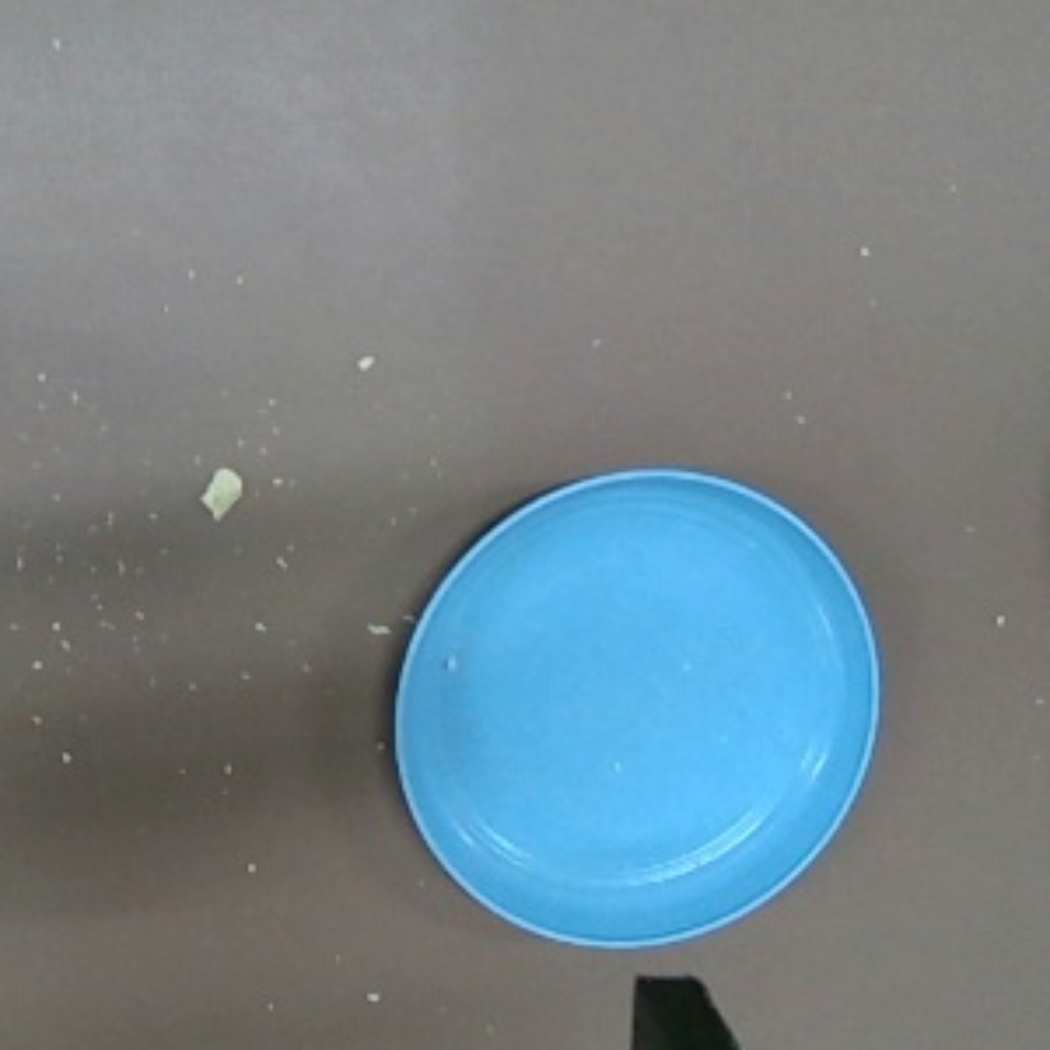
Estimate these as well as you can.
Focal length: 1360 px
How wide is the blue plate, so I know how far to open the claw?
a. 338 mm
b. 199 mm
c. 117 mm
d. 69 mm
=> b
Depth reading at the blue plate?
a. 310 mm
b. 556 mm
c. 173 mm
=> b
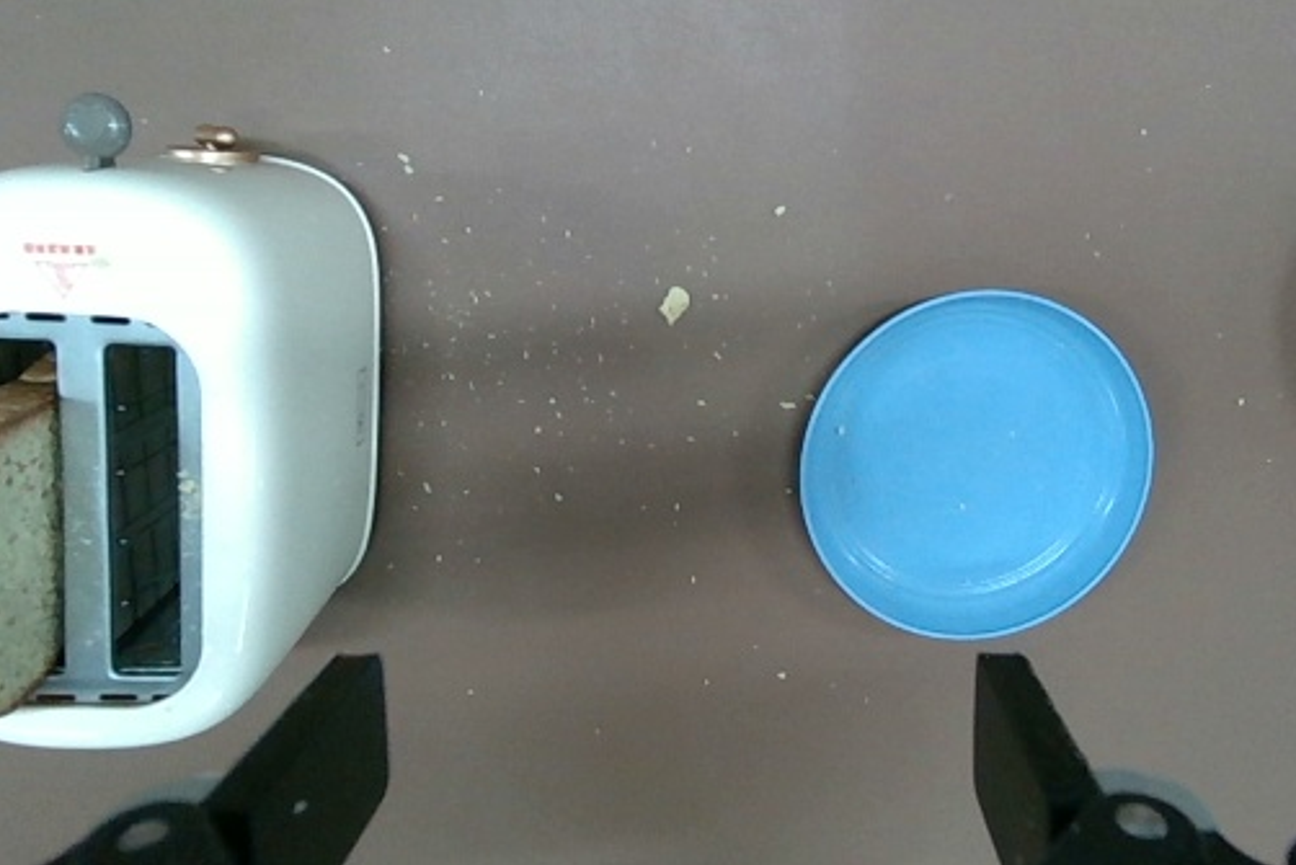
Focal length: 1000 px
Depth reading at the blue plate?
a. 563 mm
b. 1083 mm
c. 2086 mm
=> a
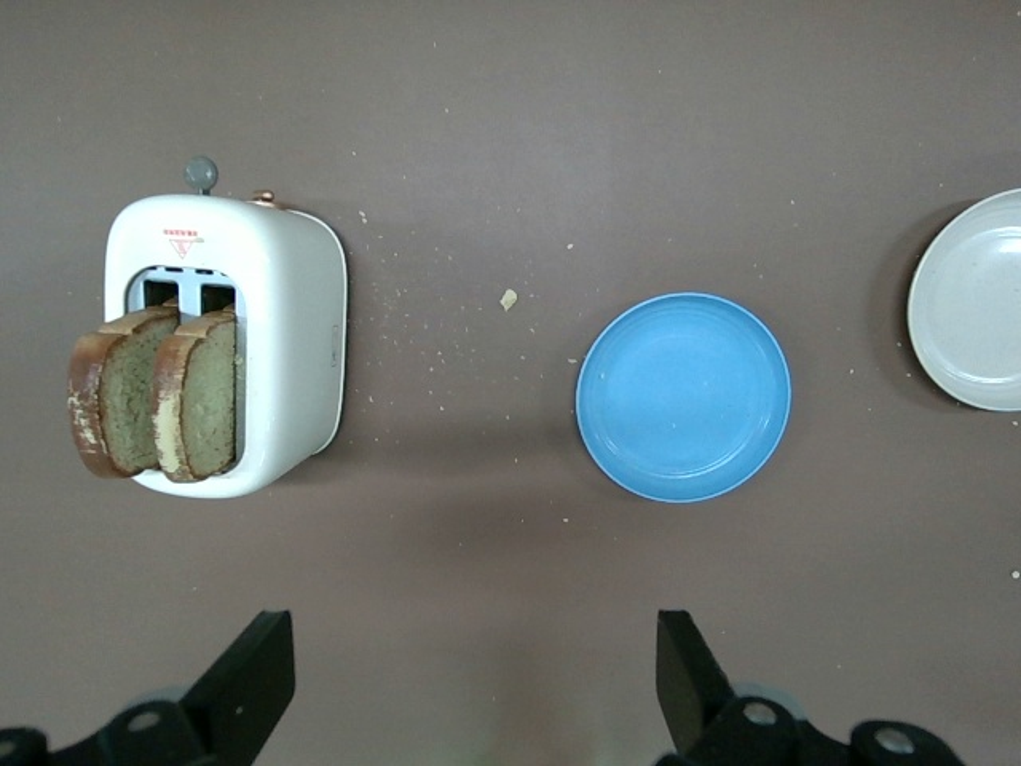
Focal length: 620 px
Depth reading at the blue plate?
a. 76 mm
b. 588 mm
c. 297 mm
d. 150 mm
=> b
